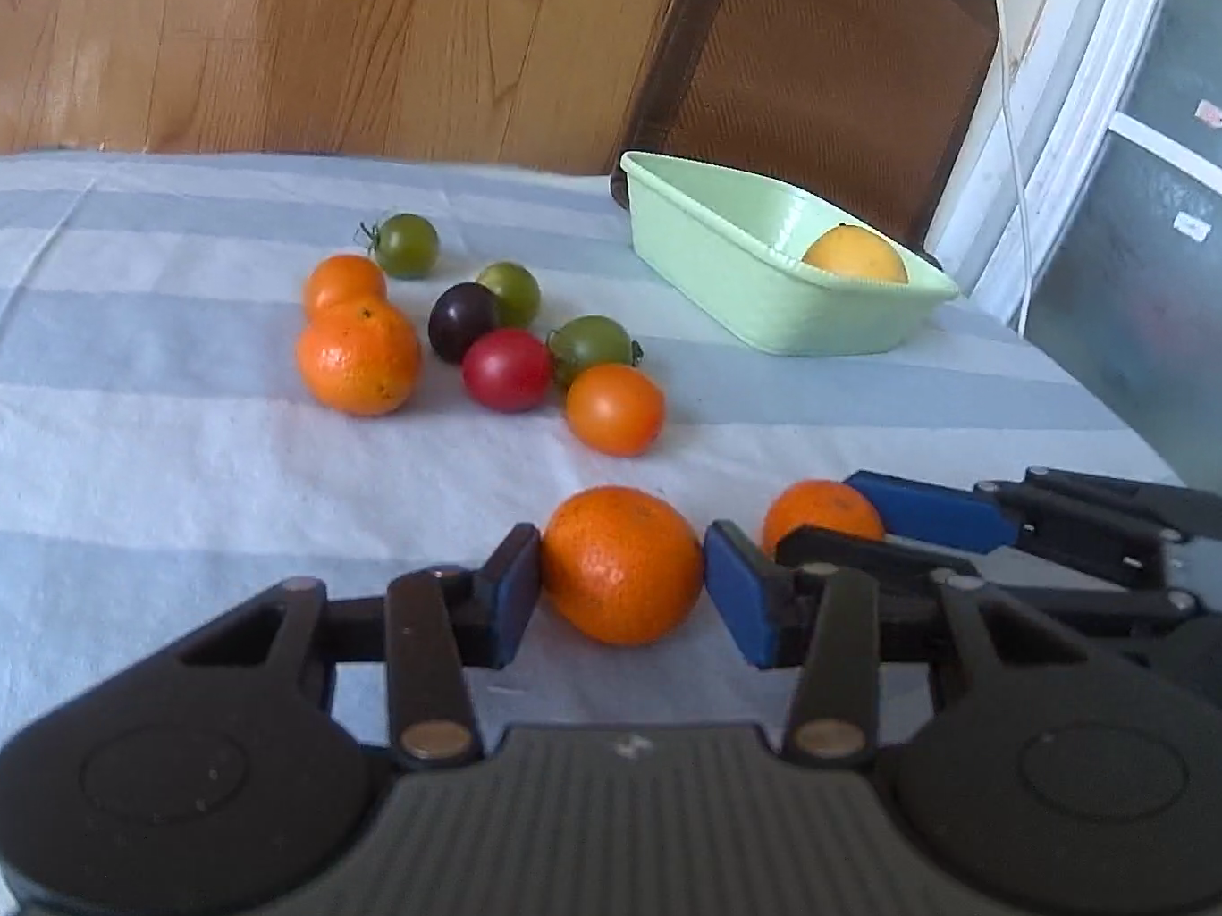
> Sorting the single yellow-orange fruit at (854, 256) and the orange tomato at (614, 409) by pixel x in ascending order, which comes first, the single yellow-orange fruit at (854, 256) or the orange tomato at (614, 409)?
The orange tomato.
> In a nearest-first ordering of the orange tomato at (614, 409) and the single yellow-orange fruit at (854, 256) by distance from the camera, would placing the single yellow-orange fruit at (854, 256) second be correct or wrong?
Correct.
> If a cord tied at the lens exactly reached the dark purple tomato at (462, 320), would it be too short for the single yellow-orange fruit at (854, 256)?
Yes.
> To drag the orange tomato at (614, 409) away from the single yellow-orange fruit at (854, 256), should I pull it rightward in the picture?
No.
